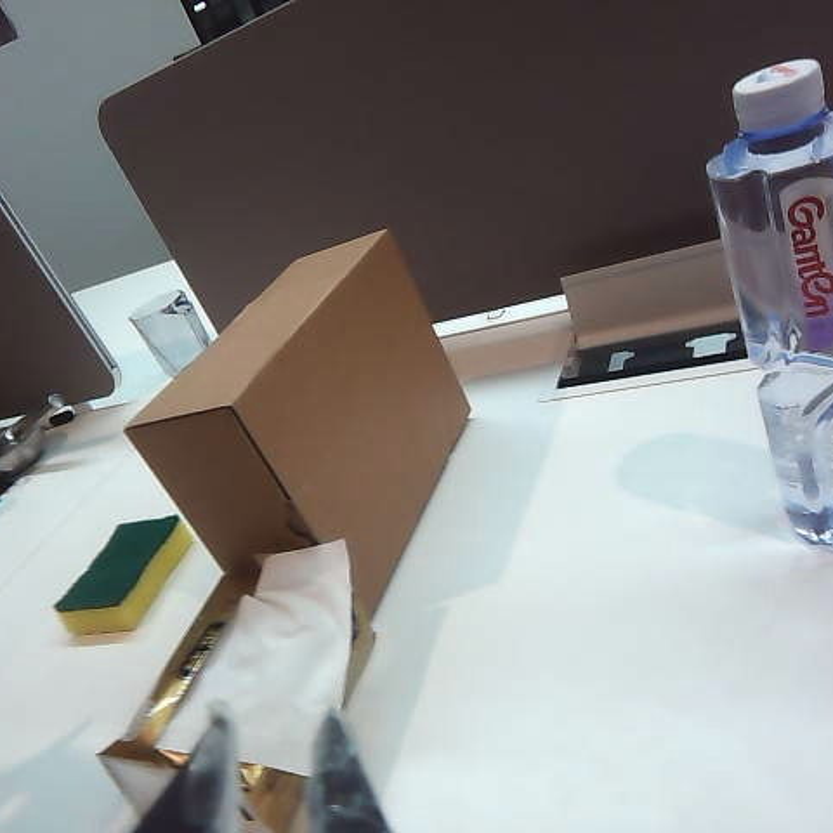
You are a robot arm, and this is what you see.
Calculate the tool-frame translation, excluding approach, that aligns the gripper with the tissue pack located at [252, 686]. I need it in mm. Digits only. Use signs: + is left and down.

[49, 252]

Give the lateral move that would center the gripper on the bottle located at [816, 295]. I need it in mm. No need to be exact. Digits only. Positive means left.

-194

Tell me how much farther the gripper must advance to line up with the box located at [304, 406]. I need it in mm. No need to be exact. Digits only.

342

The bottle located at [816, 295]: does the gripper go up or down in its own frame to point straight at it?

down

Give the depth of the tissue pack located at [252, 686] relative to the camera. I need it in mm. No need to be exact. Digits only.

409

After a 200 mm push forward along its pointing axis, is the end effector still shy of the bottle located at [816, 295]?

Yes

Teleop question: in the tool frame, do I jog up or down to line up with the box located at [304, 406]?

down

